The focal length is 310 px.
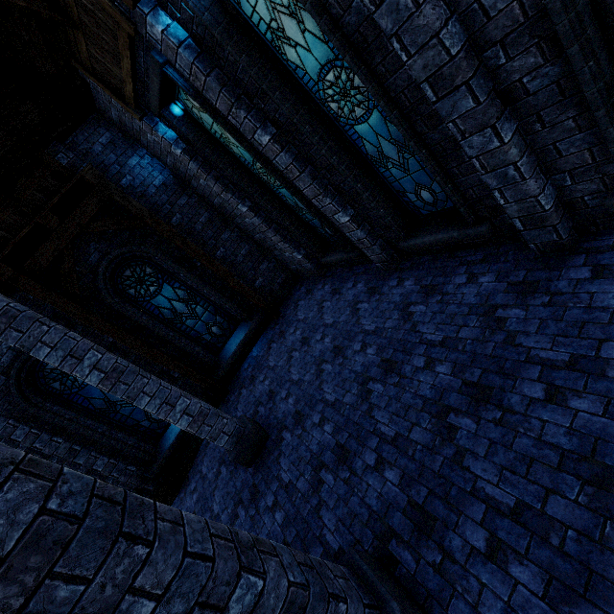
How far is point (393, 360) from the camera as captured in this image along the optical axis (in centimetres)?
487

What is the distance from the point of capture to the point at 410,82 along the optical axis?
333 cm

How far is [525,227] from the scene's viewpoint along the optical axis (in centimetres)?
379

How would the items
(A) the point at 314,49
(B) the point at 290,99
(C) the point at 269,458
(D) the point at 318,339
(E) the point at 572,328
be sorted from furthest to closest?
1. (D) the point at 318,339
2. (C) the point at 269,458
3. (B) the point at 290,99
4. (A) the point at 314,49
5. (E) the point at 572,328

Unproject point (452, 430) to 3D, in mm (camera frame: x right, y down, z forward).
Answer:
(1664, 1412, 3516)

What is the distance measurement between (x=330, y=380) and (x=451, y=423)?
101 inches

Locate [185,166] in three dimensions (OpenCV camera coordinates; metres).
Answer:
(-3.10, -3.59, 7.85)

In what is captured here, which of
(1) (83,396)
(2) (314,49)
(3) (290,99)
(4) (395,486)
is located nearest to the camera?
(4) (395,486)

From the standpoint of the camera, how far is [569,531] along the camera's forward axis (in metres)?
2.37

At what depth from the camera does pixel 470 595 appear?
2578 mm

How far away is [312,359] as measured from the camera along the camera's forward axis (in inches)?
266

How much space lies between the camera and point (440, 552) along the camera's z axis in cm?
291

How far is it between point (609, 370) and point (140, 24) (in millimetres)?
7069

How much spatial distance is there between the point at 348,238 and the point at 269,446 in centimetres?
469

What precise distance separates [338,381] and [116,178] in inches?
304

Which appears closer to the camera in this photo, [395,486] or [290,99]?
[395,486]

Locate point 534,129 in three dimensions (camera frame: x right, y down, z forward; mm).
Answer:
(2279, -1780, 3070)

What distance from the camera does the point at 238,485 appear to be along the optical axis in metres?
6.02

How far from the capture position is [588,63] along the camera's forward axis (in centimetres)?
241

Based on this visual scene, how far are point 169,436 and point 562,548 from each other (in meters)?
9.05

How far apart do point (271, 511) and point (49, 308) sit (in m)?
7.12

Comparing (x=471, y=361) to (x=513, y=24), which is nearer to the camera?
(x=513, y=24)

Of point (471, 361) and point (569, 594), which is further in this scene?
point (471, 361)
